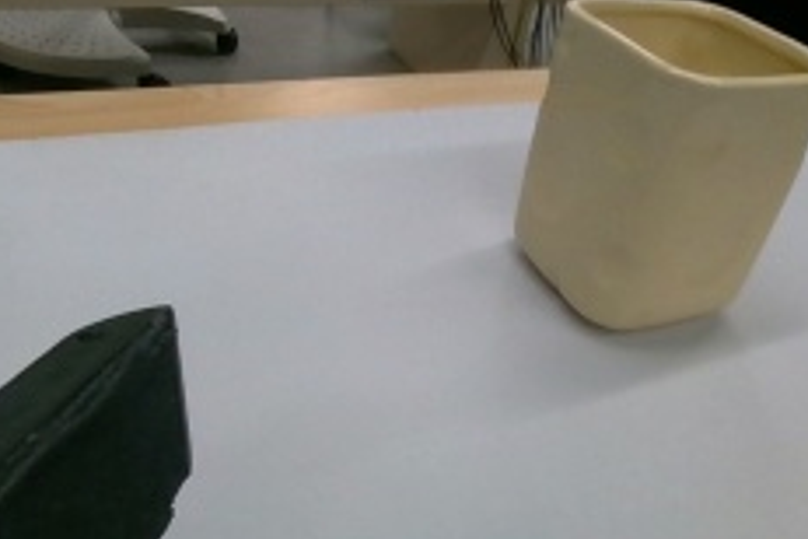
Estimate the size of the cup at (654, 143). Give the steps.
Actual size ≈ 13.7 cm
Edges: (574, 311), (720, 8)
Size in pixels = √((720 − 574)² + (311 − 8)²) = 336 px
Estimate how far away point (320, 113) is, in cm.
46.9
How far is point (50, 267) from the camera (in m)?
0.285
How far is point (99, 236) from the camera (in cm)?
30.5
